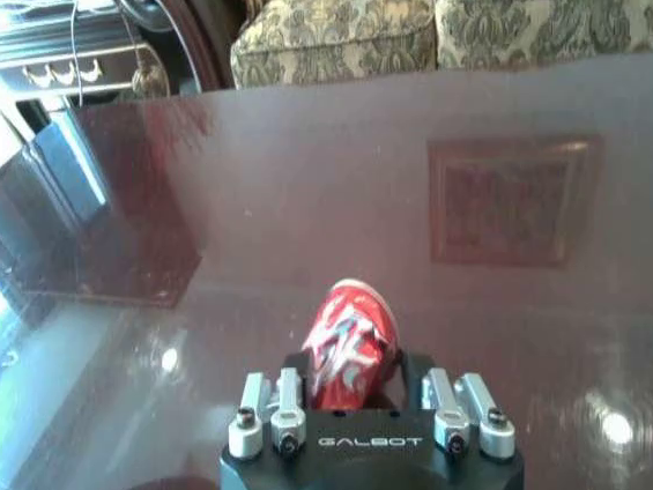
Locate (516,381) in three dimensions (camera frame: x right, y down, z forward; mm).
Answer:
(122, 66, 238)

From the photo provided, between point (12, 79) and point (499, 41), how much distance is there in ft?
5.393

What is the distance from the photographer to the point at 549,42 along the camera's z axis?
74.9cm

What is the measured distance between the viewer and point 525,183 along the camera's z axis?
0.345 metres

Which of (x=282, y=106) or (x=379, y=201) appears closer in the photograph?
(x=379, y=201)

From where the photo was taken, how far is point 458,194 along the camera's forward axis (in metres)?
0.356

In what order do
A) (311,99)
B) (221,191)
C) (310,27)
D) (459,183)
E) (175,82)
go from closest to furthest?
(459,183), (221,191), (311,99), (310,27), (175,82)

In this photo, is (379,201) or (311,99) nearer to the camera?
(379,201)

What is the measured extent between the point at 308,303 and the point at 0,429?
0.252 meters

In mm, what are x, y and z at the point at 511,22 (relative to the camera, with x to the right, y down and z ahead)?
(380, -343, 756)

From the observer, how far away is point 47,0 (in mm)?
1377

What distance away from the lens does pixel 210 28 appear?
1013 mm

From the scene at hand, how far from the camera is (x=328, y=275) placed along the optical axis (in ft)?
1.073

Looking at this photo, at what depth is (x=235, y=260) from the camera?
0.365 m

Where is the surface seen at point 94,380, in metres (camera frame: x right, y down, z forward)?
(-0.191, 0.084, 0.313)

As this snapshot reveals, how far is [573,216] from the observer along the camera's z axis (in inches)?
12.16

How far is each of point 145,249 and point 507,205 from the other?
366mm

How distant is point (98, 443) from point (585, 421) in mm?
326

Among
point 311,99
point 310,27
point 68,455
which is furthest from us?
point 310,27

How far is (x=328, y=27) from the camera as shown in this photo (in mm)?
893

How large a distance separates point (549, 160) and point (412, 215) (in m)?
0.143

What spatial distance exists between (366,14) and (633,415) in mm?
817

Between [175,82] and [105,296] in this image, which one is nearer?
[105,296]
